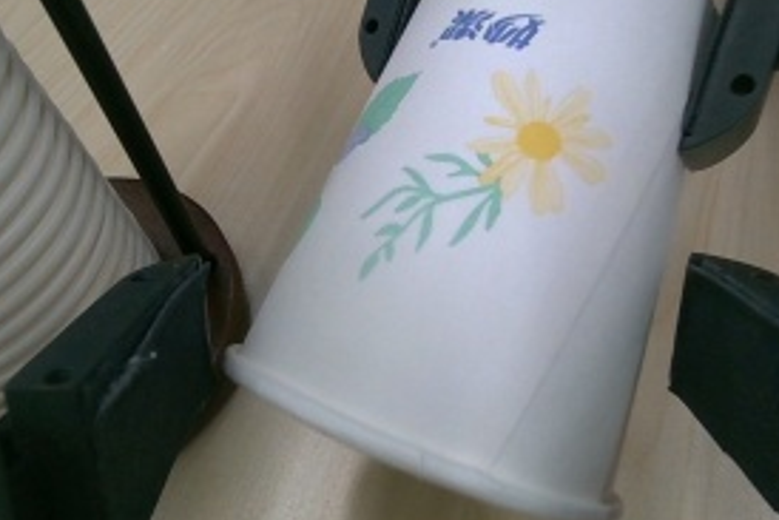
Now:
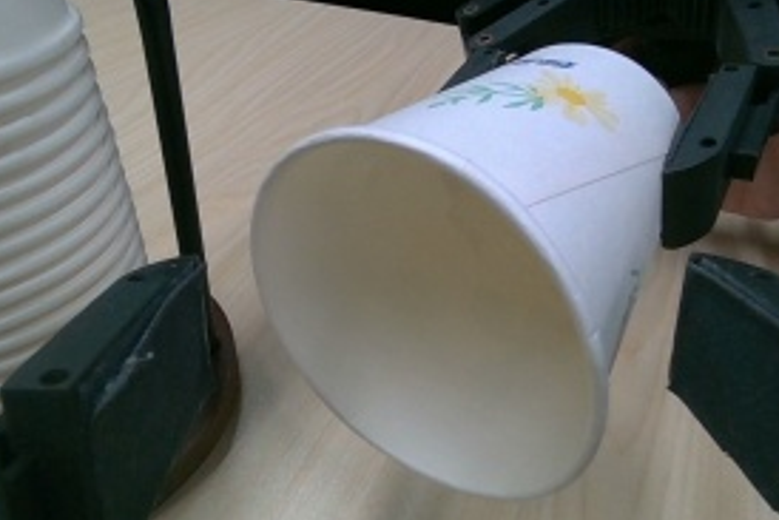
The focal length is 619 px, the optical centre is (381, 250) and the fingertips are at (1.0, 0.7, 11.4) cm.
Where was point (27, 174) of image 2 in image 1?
out of view
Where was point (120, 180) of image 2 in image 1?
[47, 115]
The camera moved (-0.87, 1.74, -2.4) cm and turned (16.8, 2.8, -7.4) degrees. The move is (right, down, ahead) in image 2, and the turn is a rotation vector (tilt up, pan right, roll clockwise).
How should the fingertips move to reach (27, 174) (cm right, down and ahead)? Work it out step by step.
Match in image 1: out of view, so can't triangulate
Depth by eye ~ 11.7 cm
Right of the camera = (x - centre x) * depth / focal length = (27 - 381) * 11.7 / 619 = -6.7 cm
Down from the camera = (y - centre y) * depth / focal length = (174 - 250) * 11.7 / 619 = -1.4 cm
From the fingertips = (right, down, depth) - fingertips = (-6.7, -1.4, 11.7) - (1.0, 0.7, 11.4) = (-7.7, -2.1, 0.3) cm
Between the fingers? no
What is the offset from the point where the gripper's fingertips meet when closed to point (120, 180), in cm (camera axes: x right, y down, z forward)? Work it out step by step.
Match in image 1: (47, 115)
Lens distortion: small
With the camera's turn undone = (47, 115) rotated by (-16.8, -2.8, 7.4) degrees = (26, 253)
Disparity in x = 26 - 120 = -94 px
Pixels from centre = 26 - 381 = -355 px
Depth = (focal length * move right - pixels from centre * move ahead) / disparity = (619 * (-0.87) - (-355) * (-2.4)) / (-94) = (-538.53 - 852) / (-94) = -1390.53 / (-94) = 14.8 cm
Right of the camera = (x - centre x) * depth / focal length = (120 - 381) * 14.8 / 619 = -6.2 cm
Down from the camera = (y - centre y) * depth / focal length = (180 - 250) * 14.8 / 619 = -1.7 cm
From the fingertips = (right, down, depth) - fingertips = (-6.2, -1.7, 14.8) - (1.0, 0.7, 11.4) = (-7.2, -2.4, 3.4) cm
Between the fingers? no
